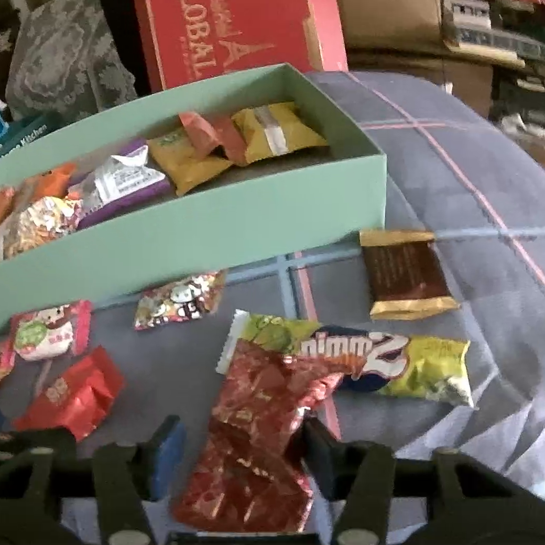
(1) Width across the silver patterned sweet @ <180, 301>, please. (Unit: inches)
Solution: 1.0 in
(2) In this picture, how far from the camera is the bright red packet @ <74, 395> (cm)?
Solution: 18.3 cm
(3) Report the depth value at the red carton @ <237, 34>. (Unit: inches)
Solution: 19.9 in
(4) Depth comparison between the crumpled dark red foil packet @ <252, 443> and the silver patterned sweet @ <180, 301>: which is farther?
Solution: the silver patterned sweet
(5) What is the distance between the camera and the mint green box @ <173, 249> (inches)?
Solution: 8.9 in
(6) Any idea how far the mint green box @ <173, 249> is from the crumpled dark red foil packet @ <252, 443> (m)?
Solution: 0.134 m
